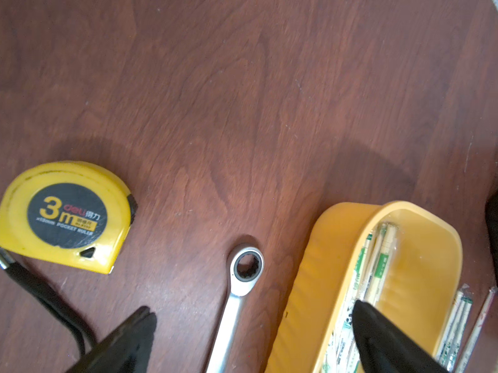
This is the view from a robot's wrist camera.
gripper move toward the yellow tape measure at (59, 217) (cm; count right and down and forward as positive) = [-10.6, -2.5, +3.1]
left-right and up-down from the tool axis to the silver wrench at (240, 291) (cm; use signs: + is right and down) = [-1.4, +6.5]
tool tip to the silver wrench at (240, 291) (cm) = 9.0
